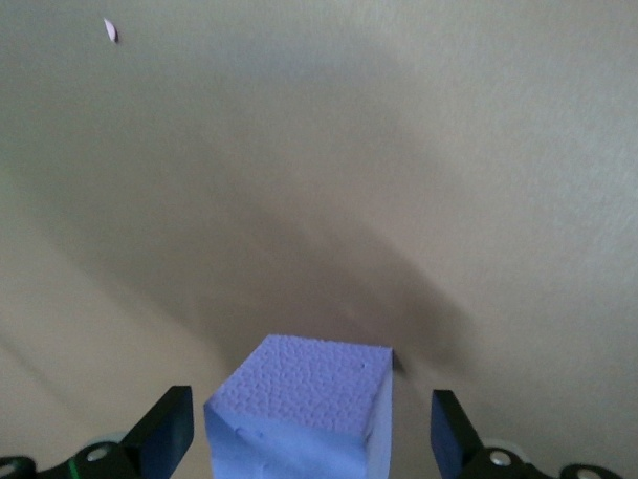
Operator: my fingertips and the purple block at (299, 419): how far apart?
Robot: 3.5 cm
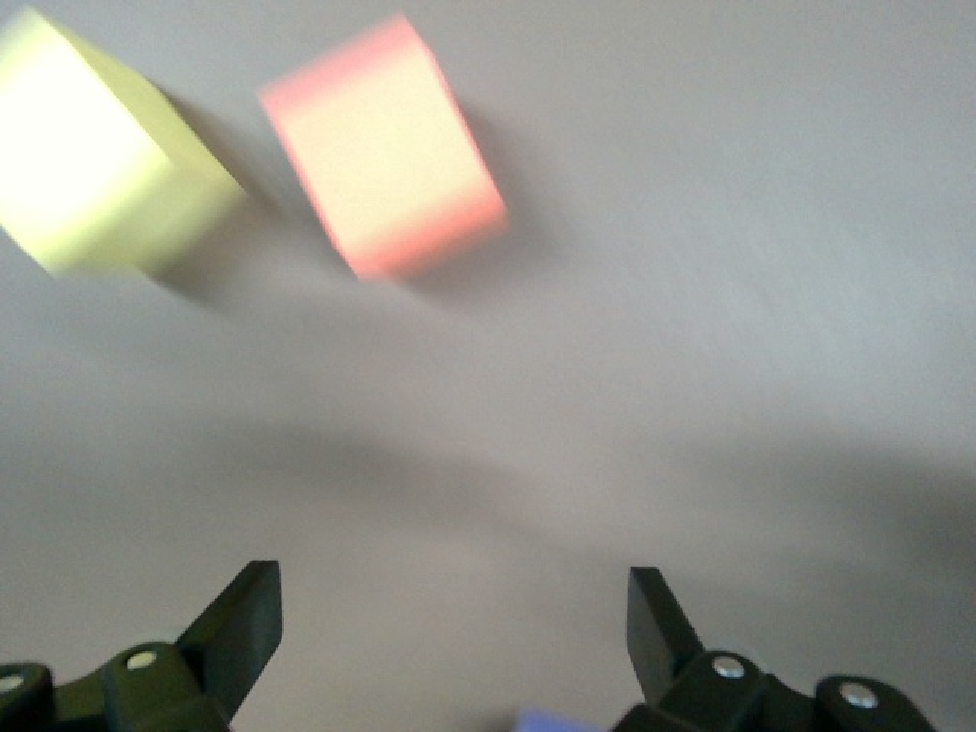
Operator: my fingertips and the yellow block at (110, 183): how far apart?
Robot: 18.6 cm
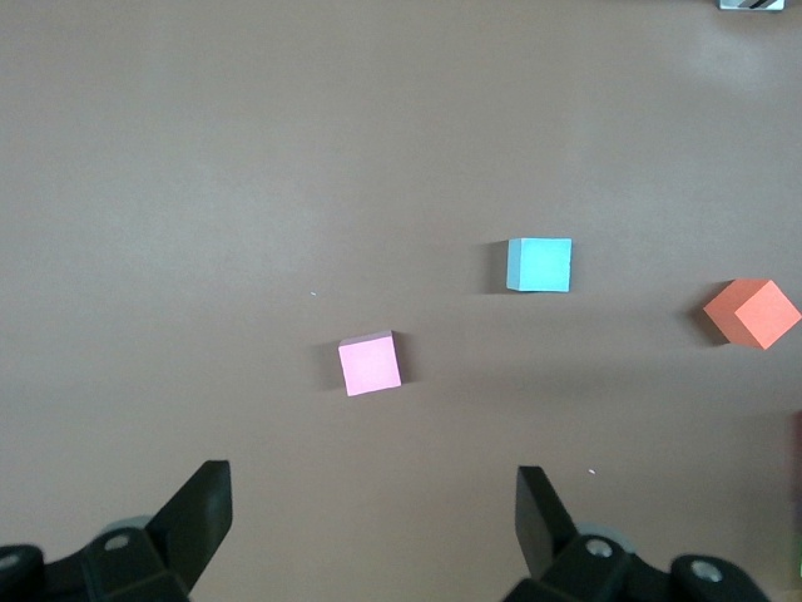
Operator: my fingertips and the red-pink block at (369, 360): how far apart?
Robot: 40.1 cm
